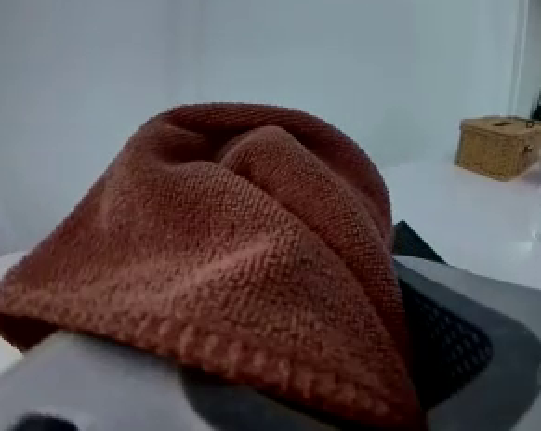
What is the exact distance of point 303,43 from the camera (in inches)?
16.70

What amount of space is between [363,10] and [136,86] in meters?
0.447

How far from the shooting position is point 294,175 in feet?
0.295

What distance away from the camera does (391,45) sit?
1.699 feet

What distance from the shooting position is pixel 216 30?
0.356 m

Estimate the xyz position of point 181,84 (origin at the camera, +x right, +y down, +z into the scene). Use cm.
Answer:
(-13.4, -17.4, 37.3)

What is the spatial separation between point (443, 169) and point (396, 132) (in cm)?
22.1

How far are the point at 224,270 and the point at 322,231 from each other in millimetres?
30

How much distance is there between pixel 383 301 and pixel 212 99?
39.6 centimetres

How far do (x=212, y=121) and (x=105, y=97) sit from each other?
31.6 centimetres

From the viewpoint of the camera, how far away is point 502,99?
1060 millimetres

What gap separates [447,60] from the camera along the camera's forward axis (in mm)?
653

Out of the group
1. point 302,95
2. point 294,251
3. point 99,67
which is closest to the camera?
point 294,251

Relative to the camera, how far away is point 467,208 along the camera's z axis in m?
0.357

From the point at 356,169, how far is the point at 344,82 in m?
0.486

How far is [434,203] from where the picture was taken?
1.254 ft

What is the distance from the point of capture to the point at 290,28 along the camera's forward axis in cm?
40.0

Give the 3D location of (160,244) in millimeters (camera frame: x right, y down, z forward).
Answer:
(-31, 9, 85)

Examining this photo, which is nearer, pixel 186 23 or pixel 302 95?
pixel 186 23

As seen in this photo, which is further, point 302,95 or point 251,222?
point 302,95

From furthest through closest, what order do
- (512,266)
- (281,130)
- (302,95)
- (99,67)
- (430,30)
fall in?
(430,30)
(302,95)
(99,67)
(512,266)
(281,130)

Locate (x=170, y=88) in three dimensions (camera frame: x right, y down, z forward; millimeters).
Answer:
(-147, -166, 369)
